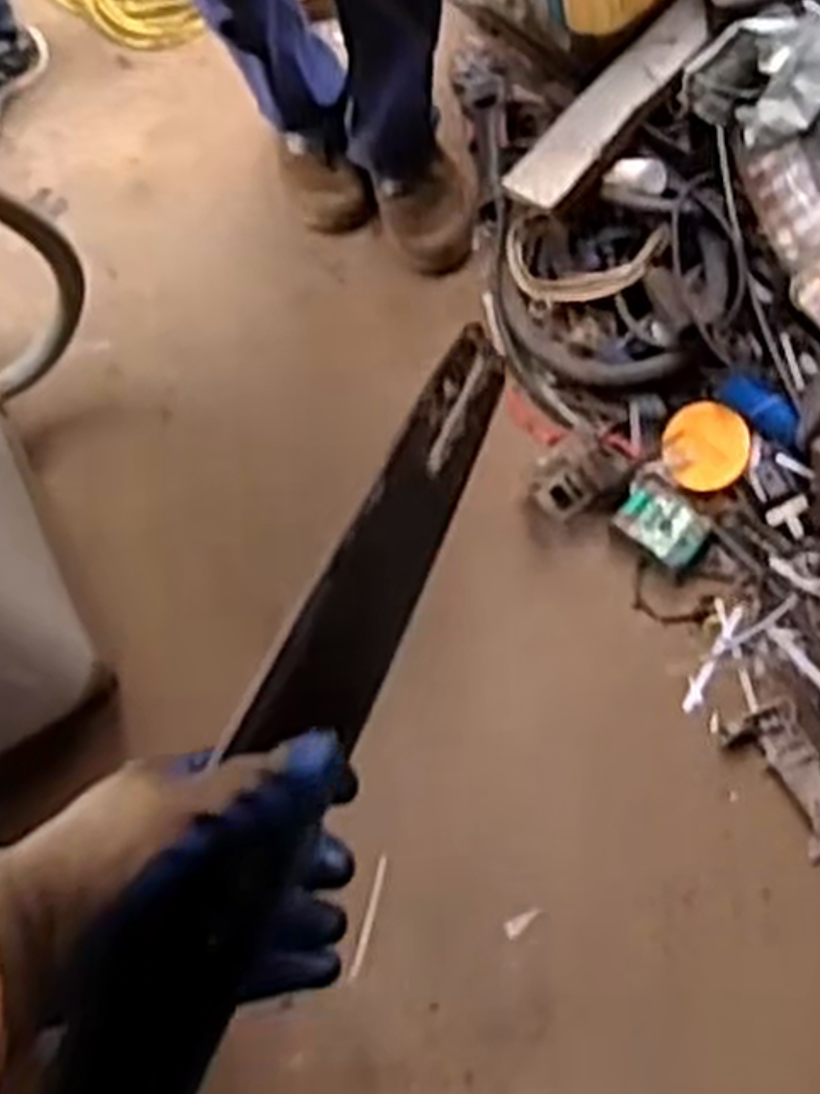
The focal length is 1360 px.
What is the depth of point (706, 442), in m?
1.536
